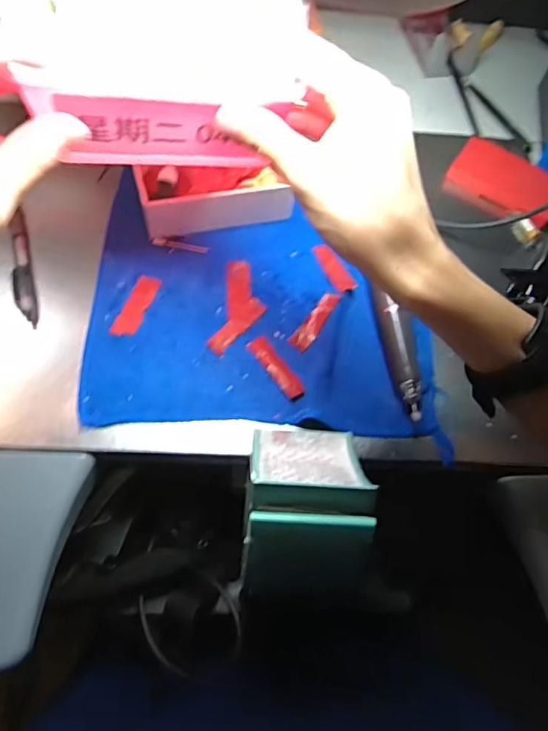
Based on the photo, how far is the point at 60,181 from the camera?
740mm

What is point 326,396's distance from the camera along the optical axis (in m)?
0.40

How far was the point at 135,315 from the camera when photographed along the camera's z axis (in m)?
0.42

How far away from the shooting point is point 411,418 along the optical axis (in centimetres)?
39.4

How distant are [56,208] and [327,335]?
1.719 feet

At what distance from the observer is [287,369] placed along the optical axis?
16.14 inches

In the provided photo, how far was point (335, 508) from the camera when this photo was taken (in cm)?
31.4

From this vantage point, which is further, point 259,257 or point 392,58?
point 392,58

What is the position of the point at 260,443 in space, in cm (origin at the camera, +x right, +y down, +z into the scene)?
(-1.0, 5.7, 37.4)

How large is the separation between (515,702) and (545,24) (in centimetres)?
69.3

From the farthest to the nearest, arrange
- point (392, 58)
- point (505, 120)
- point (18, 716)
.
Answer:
point (392, 58), point (505, 120), point (18, 716)

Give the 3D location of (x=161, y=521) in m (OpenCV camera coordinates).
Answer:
(-0.099, 0.137, 0.449)

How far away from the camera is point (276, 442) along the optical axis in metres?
0.38

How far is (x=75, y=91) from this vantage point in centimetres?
25.9

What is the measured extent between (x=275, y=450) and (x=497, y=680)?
24.0 cm

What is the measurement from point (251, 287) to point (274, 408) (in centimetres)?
11.1

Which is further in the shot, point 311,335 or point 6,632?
point 311,335

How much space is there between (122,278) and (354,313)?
0.647 ft

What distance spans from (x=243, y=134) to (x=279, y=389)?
188 mm

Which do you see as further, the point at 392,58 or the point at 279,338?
the point at 392,58

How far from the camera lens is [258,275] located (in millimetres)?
448

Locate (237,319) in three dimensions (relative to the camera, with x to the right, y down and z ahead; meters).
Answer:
(-0.030, -0.037, 0.427)

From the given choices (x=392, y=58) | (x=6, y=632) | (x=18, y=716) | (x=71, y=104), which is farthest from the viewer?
(x=392, y=58)
